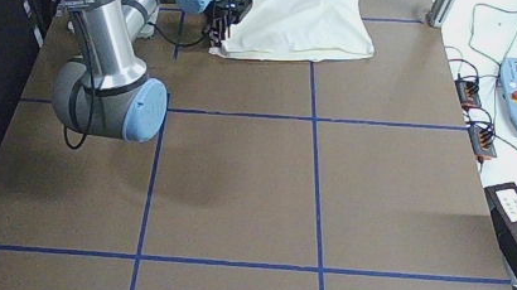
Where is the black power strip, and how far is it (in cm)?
(482, 135), 128.3 cm
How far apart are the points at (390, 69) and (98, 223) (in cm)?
89.7
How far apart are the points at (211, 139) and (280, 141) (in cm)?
17.8
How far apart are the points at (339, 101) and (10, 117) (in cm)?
89.1
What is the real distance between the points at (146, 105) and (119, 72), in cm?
7.2
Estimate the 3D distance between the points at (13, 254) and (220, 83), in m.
0.664
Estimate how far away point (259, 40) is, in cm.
139.3
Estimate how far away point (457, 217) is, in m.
1.077
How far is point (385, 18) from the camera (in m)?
1.461
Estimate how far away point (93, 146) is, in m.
1.186
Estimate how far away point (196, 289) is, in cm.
98.2
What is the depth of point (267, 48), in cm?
137.7
